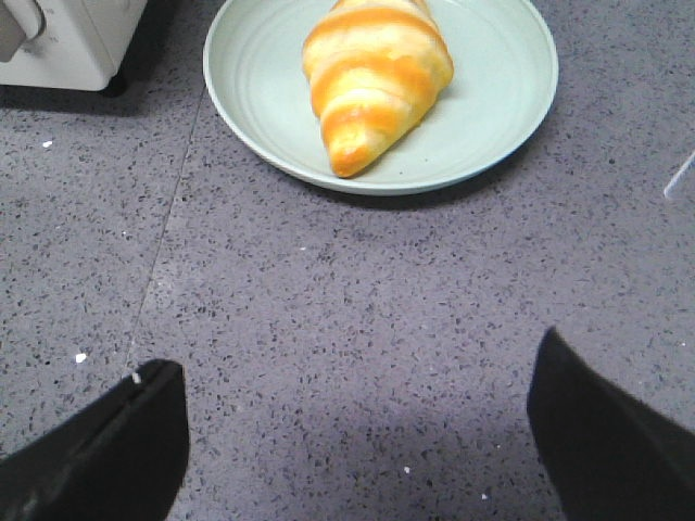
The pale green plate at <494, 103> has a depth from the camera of 0.31 metres.
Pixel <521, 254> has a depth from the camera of 0.27 metres.
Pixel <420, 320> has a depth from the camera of 0.25 metres.
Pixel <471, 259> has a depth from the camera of 0.27 metres.
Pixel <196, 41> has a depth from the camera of 0.35 metres.
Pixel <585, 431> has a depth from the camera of 0.09 metres.
